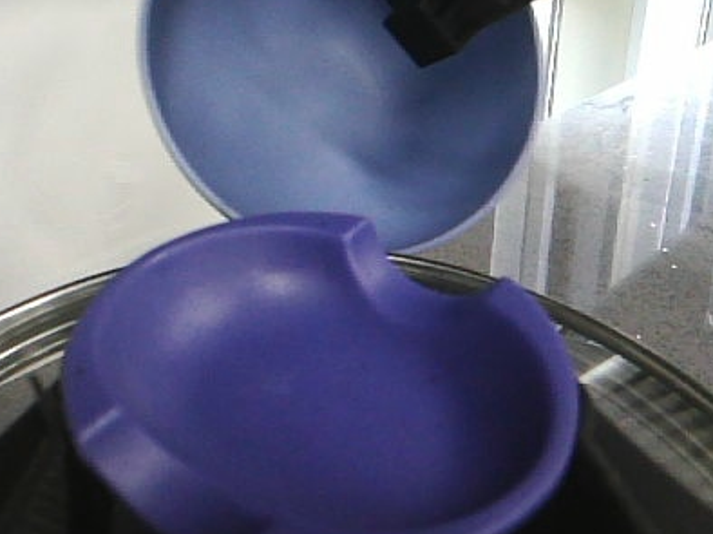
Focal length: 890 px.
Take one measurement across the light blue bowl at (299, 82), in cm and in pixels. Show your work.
True size ≈ 14.5 cm
Edge pixels: (143, 6), (537, 91)
Apparent size = √((537 - 143)² + (91 - 6)²) = 403 px
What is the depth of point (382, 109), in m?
0.360
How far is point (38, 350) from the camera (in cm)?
17.1
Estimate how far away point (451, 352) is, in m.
0.115
